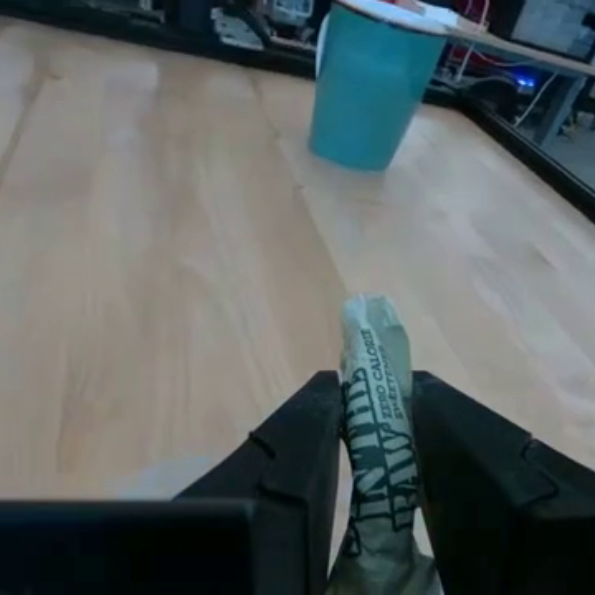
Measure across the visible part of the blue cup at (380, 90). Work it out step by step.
True span ≈ 8.7 cm
Edge pixels: (317, 65), (418, 105)
Apparent span = √((418 - 317)² + (105 - 65)²) = 109 px
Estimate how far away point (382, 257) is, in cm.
34.5
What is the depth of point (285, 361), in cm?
24.3
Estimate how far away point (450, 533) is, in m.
0.080
